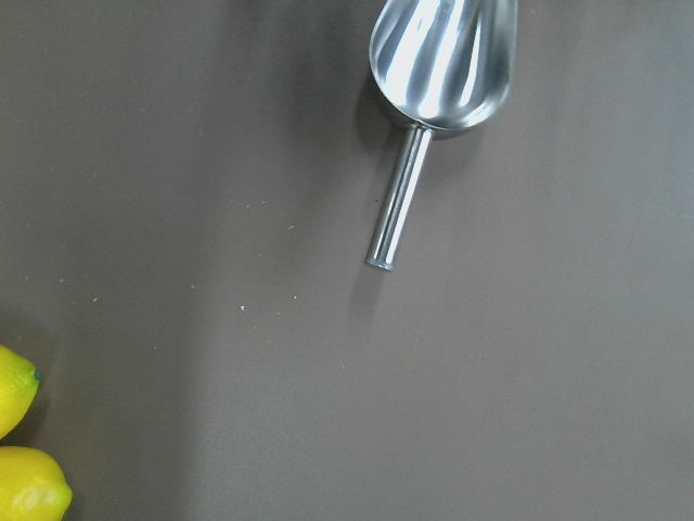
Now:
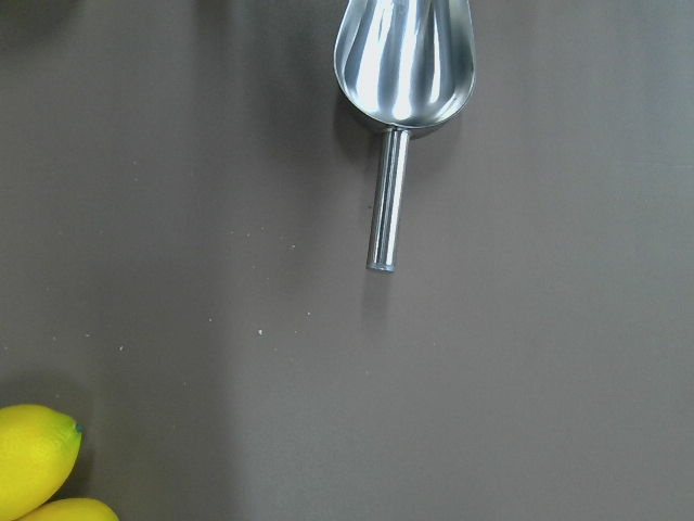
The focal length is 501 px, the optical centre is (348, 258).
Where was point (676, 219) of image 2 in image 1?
[674, 269]
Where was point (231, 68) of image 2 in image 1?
[261, 31]
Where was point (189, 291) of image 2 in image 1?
[176, 253]
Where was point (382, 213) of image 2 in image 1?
[390, 209]
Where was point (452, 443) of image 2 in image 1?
[416, 452]
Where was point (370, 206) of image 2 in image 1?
[377, 200]
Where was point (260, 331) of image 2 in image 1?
[242, 307]
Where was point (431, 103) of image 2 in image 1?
[459, 107]
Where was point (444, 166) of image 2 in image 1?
[458, 173]
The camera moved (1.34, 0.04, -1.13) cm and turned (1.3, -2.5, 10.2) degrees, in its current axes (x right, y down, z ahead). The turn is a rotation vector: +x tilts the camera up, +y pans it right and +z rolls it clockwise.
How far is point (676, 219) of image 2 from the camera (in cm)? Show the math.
Match in image 1: (674, 269)
Lens distortion: small
With the camera's turn undone = (674, 269) rotated by (-1.3, 2.5, -10.2) degrees = (703, 219)
Shift in x = 703 - 676 = 27 px
Pixels from centre = 703 - 348 = 355 px
Depth = (focal length * move right - pixels from centre * move ahead) / shift = (501 * 1.34 - 355 * (-1.13)) / 27 = (671.34 - (-401.15)) / 27 = 1072.49 / 27 = 39.7 cm
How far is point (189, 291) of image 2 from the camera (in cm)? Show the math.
Match in image 1: (176, 253)
Lens distortion: small
With the camera's turn undone = (176, 253) rotated by (-1.3, 2.5, -10.2) degrees = (203, 293)
Shift in x = 203 - 189 = 14 px
Pixels from centre = 203 - 348 = -145 px
Depth = (focal length * move right - pixels from centre * move ahead) / shift = (501 * 1.34 - (-145) * (-1.13)) / 14 = (671.34 - 163.85) / 14 = 507.49 / 14 = 36.2 cm
